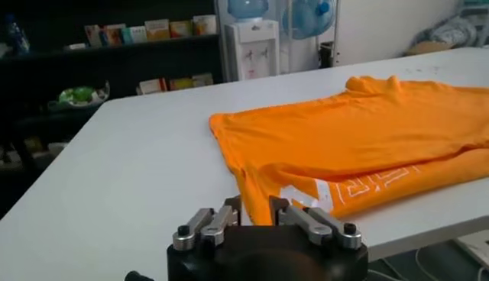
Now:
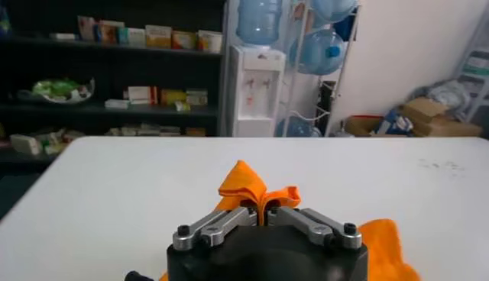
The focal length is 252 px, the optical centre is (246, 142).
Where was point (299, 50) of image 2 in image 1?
[290, 16]
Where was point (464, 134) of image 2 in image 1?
hidden
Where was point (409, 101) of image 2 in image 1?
[411, 48]
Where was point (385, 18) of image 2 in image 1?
out of view
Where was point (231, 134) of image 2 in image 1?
hidden
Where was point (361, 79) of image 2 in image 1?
[358, 35]
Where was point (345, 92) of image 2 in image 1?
[343, 48]
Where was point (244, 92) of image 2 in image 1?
[245, 66]
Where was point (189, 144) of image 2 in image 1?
[197, 91]
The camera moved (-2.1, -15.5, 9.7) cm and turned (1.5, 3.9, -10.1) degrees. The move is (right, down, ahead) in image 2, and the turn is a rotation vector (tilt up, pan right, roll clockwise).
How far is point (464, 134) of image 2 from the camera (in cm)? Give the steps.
Same point in image 1: hidden, so can't triangulate
Depth ≈ 205.0 cm
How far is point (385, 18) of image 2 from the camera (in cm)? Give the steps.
Same point in image 1: out of view, so can't triangulate
Depth ≈ 190.8 cm
